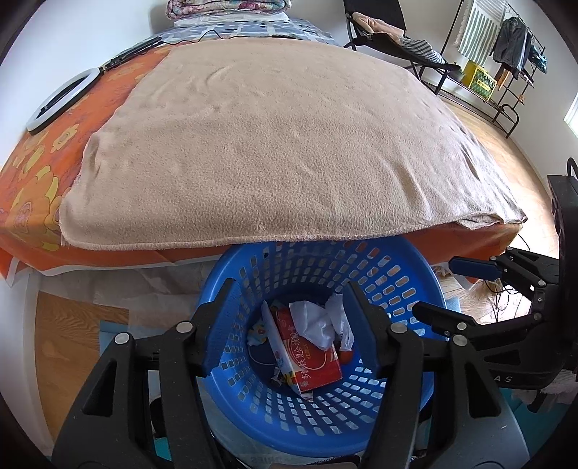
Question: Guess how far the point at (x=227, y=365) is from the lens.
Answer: Around 184 mm.

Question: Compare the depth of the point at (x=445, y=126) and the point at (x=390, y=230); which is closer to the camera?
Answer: The point at (x=390, y=230).

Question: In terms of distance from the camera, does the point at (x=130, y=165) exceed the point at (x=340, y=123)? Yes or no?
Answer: No.

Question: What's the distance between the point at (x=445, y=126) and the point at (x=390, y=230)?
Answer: Around 309 mm.

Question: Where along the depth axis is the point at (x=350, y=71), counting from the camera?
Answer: Around 337 mm.

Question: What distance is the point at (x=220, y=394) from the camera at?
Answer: Around 129 mm.

